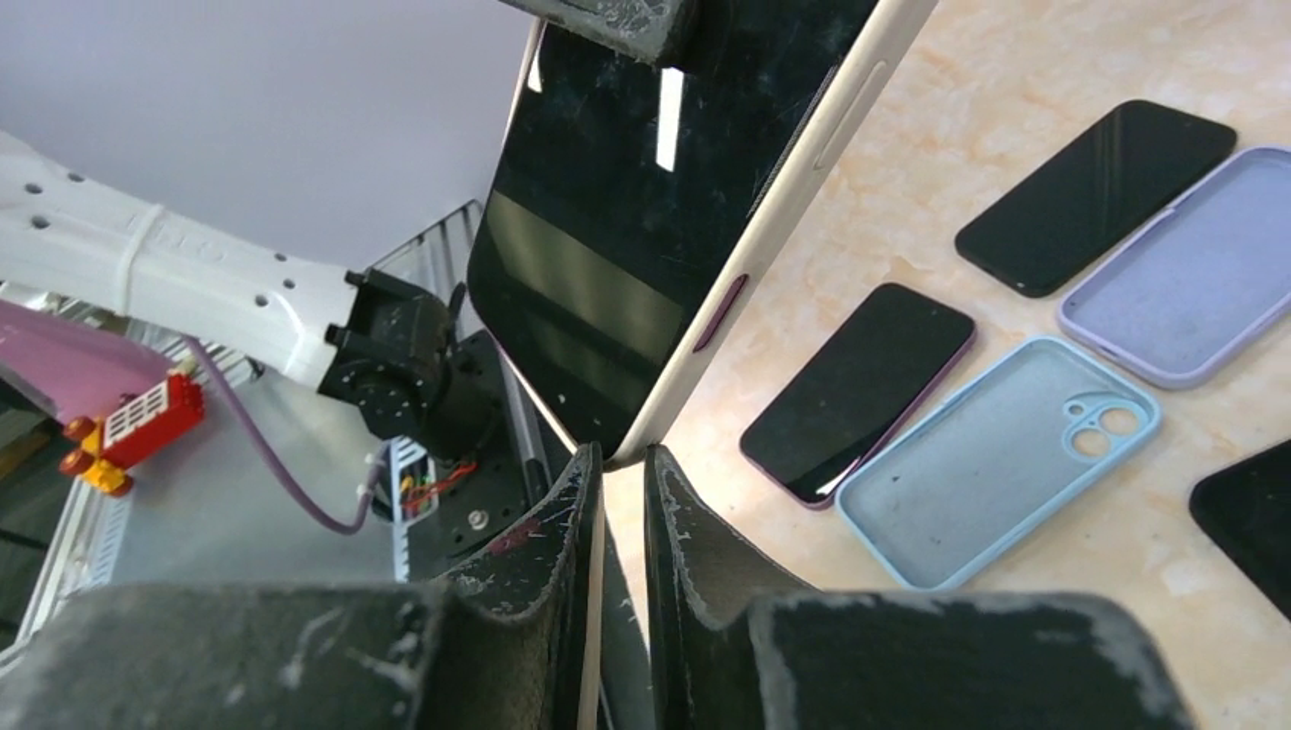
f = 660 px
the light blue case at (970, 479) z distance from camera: 33.9 cm
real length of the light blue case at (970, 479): 15.2 cm
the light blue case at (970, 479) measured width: 7.9 cm
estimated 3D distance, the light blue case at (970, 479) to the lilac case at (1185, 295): 14.8 cm
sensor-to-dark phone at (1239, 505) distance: 28.3 cm
